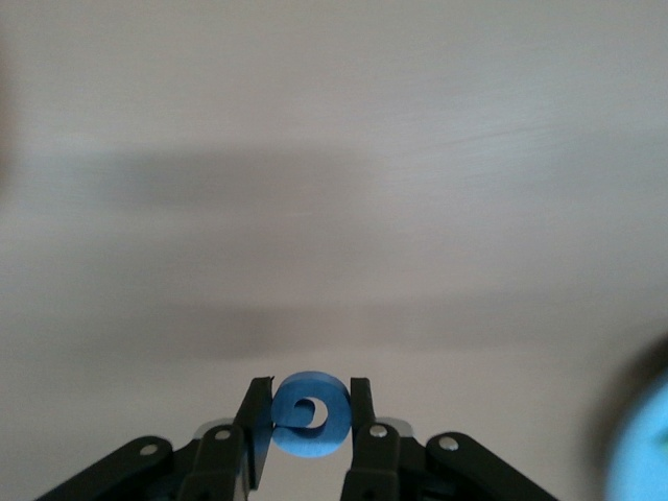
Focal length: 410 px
the surface at x=237, y=151 depth (from camera) (millimeters): 220
the surface at x=453, y=423 depth from viewpoint (millimeters): 261
direct distance the surface at x=585, y=484–the surface at x=453, y=423 (millimeters): 103
the surface at x=192, y=360 to the surface at x=237, y=151 straight line (millimeters): 130
estimated depth of the surface at x=192, y=360 (millimeters): 249
the surface at x=473, y=374 to the surface at x=183, y=401 dist (millimeters): 184
further back: the surface at x=225, y=81 or the surface at x=473, y=374: surface at x=473, y=374
